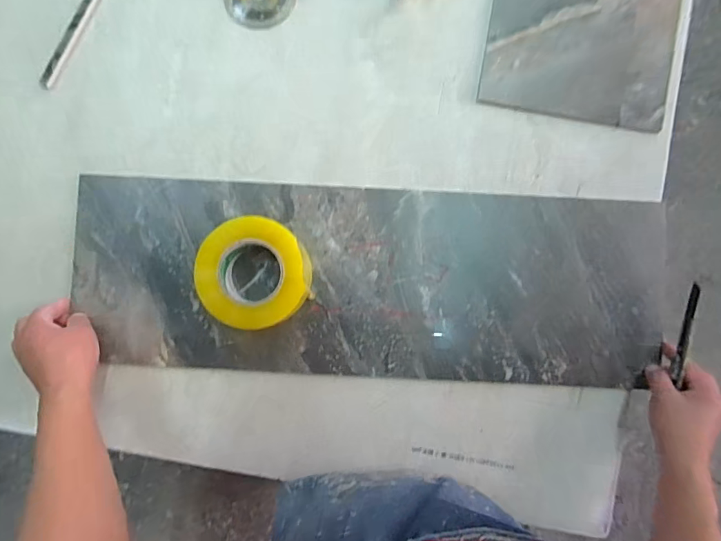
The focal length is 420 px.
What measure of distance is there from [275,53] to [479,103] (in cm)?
29.3

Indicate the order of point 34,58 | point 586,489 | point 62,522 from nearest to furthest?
1. point 62,522
2. point 586,489
3. point 34,58

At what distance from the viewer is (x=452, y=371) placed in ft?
1.83

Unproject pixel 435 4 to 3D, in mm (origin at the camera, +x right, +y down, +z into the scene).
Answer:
(106, -372, 598)

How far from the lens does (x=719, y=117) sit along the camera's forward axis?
1436 millimetres

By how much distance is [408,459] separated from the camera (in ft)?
1.81

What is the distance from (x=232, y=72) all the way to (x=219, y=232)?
9.53 inches

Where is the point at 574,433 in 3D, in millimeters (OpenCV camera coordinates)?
(289, 219, 546)

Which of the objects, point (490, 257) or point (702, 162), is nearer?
point (490, 257)

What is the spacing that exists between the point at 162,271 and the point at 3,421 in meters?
0.30

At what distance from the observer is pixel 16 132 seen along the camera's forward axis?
59.6cm

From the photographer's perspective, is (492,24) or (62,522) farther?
(492,24)

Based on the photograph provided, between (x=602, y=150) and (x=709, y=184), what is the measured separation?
136.8cm

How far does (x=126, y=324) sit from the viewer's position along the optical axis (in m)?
0.58

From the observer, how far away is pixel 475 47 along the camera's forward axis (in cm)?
59.0

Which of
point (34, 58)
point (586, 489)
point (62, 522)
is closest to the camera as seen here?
point (62, 522)

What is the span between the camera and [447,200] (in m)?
0.57

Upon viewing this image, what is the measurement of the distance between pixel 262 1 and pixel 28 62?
12.87 inches

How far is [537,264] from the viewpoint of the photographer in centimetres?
56.4

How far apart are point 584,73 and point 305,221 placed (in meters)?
0.44

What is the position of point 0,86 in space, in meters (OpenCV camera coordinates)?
(-0.486, -0.248, 0.598)

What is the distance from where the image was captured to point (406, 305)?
0.57 metres

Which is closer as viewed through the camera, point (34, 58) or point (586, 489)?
point (586, 489)
